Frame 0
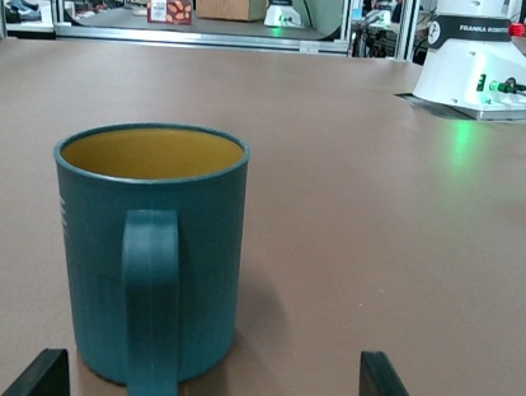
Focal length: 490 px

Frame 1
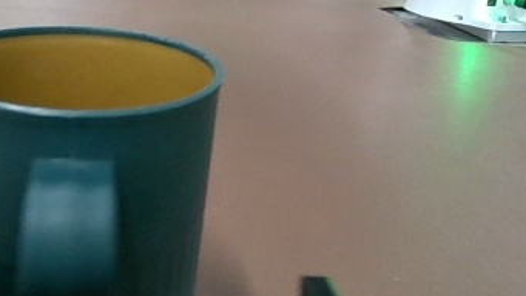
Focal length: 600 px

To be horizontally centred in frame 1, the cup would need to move right.
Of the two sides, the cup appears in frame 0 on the left.
